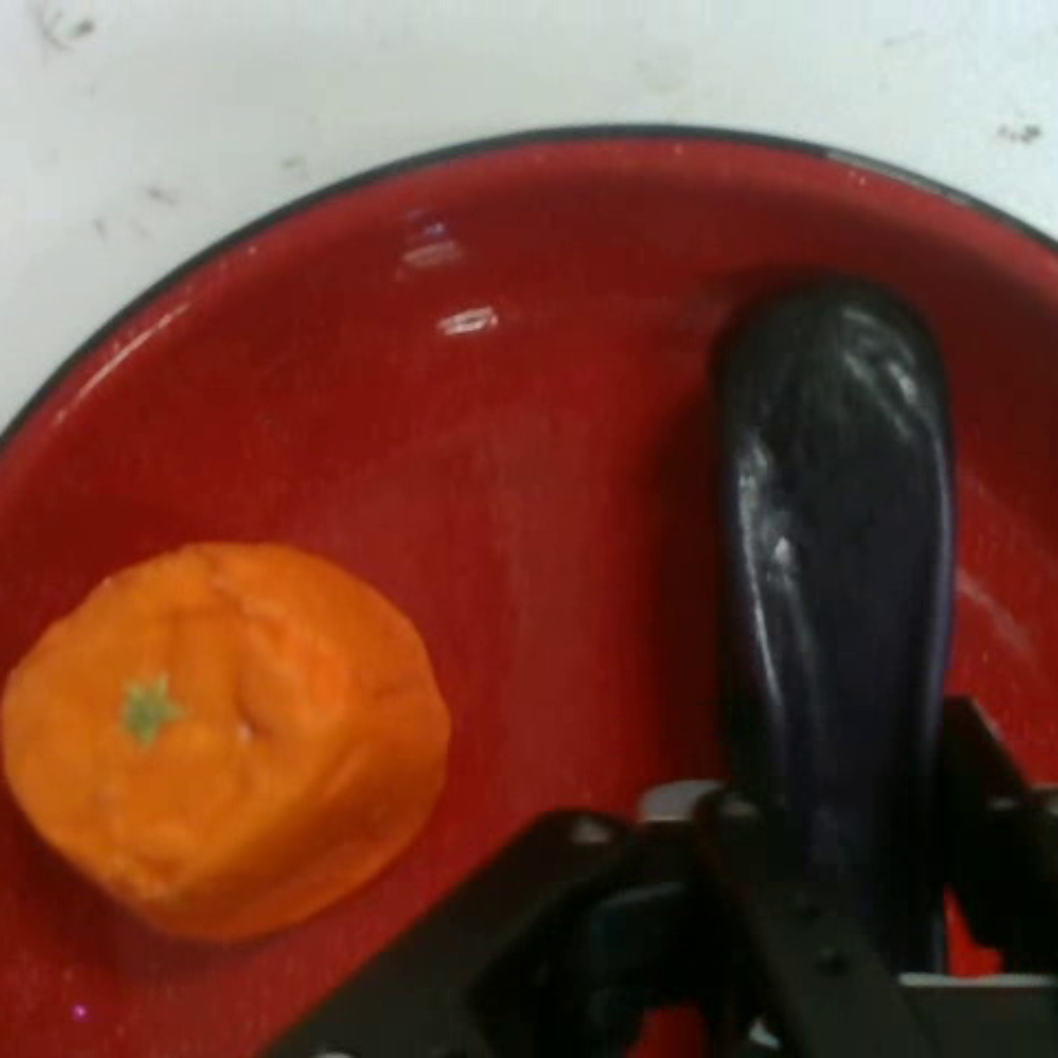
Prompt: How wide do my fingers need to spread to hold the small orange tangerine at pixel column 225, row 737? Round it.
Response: 6 centimetres

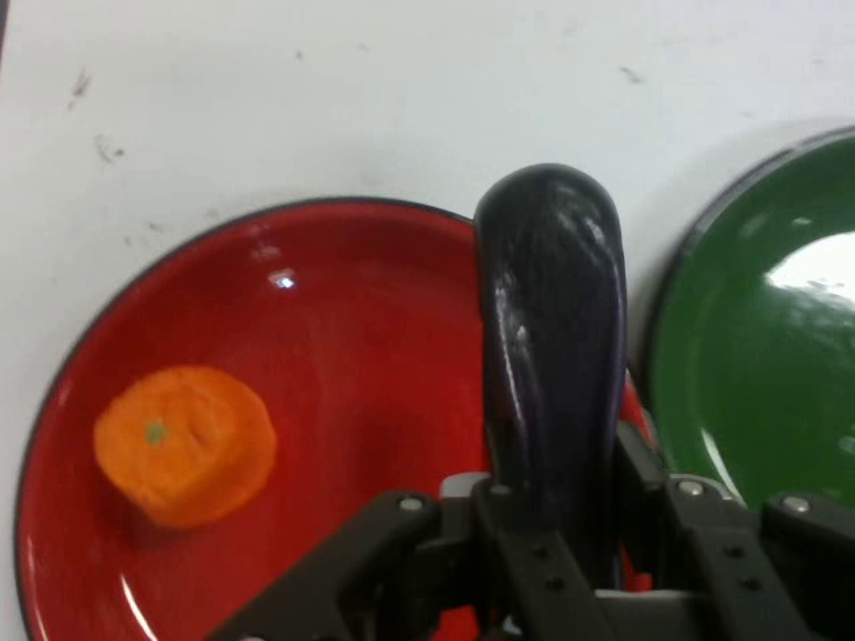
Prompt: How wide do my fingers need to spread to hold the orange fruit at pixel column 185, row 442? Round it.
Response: 6 centimetres

